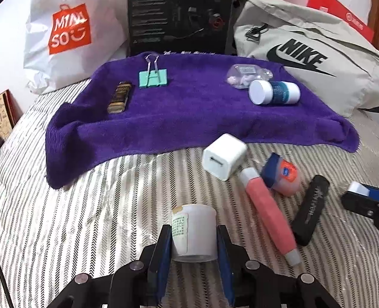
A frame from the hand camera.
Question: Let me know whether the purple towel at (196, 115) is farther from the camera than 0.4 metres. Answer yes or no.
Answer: no

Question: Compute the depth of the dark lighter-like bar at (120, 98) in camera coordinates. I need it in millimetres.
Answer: 224 millimetres

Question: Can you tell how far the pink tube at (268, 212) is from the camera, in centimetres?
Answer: 12.0 centimetres

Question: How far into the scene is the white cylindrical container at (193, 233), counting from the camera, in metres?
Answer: 0.093 metres

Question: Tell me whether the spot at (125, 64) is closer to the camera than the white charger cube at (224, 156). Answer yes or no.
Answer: no

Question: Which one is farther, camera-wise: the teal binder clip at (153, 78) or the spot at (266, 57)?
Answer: the spot at (266, 57)

